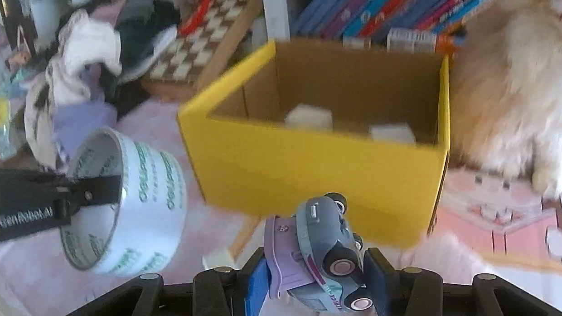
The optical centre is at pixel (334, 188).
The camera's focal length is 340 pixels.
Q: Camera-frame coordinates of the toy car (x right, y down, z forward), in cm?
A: (-0.1, 2.7, 12.0)
